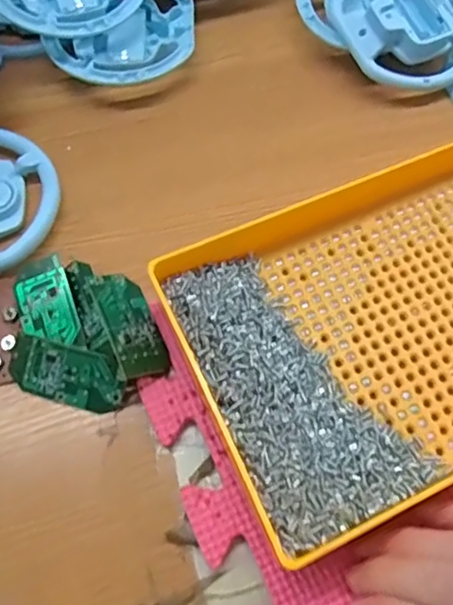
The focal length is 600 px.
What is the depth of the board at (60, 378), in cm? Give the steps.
Edges: (10, 359), (125, 391)
True span ≈ 6.0 cm
Span in the image = √((125 − 10)² + (391 − 359)²) = 119 px
Distance from the camera = focal length × true span ÷ span in the image = 600 × 6.0 ÷ 119 = 30.3 cm
